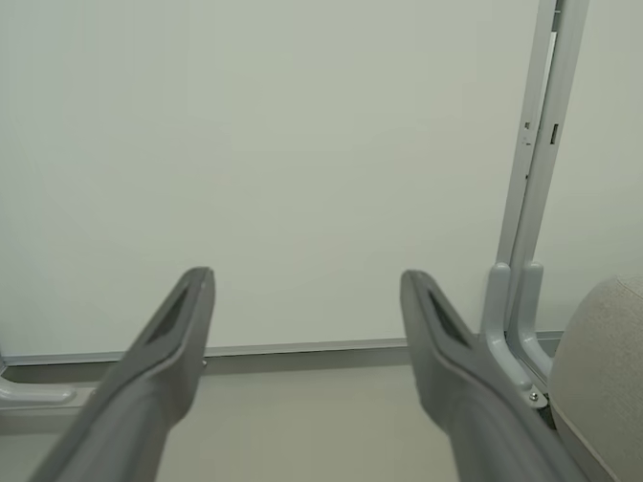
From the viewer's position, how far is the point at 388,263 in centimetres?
87.9

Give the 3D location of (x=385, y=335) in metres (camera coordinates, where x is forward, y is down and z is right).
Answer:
(0.935, 0.188, 0.126)

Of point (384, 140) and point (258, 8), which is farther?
point (384, 140)

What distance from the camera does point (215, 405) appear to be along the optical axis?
2.782ft

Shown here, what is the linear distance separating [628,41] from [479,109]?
0.874ft

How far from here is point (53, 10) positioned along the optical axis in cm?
65.0

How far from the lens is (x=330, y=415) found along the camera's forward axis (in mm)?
837

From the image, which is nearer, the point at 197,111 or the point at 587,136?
the point at 197,111

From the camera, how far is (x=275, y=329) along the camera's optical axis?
89.3 centimetres

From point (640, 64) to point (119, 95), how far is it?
0.857 metres

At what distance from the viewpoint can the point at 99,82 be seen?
0.694 m

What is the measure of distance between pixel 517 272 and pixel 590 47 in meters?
0.405

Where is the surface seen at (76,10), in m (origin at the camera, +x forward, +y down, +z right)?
(0.656, -0.332, -0.352)

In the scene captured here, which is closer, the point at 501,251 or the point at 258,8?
the point at 258,8

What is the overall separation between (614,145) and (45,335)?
3.564 feet

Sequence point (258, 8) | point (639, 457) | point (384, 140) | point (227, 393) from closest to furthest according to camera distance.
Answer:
point (639, 457), point (258, 8), point (384, 140), point (227, 393)

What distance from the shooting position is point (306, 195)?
2.657ft

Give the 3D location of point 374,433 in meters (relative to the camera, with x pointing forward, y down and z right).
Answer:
(0.800, 0.332, 0.092)

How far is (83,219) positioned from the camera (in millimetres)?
762

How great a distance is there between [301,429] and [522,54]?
72.7 cm

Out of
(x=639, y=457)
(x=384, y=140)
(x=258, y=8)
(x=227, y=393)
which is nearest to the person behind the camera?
(x=639, y=457)

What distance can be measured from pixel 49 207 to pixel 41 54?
0.770ft

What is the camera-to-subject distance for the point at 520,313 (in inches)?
36.86
